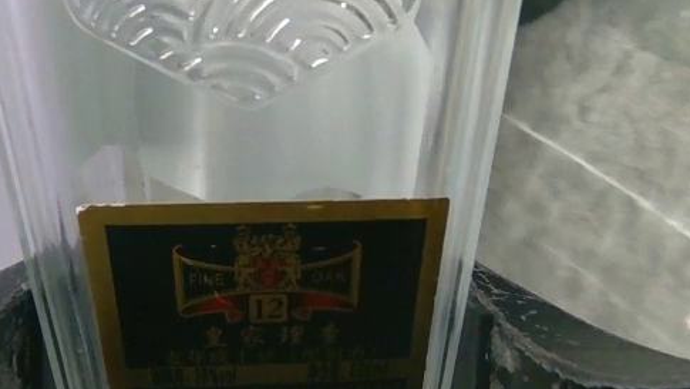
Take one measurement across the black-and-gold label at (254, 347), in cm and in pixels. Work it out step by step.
Physical span ≈ 4.3 cm
Opposite edges: (103, 347), (426, 347)
Apparent span = 426 - 103 = 323 px
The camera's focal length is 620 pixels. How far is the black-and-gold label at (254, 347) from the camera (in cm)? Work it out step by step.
Distance = focal length · physical span / apparent span = 620 · 4.3 / 323 = 8.3 cm
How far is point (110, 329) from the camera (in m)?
0.08
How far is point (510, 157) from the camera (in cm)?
32.9
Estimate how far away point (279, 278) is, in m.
0.08
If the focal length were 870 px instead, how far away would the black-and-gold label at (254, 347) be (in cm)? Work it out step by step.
Distance = focal length · physical span / apparent span = 870 · 4.3 / 323 = 11.6 cm
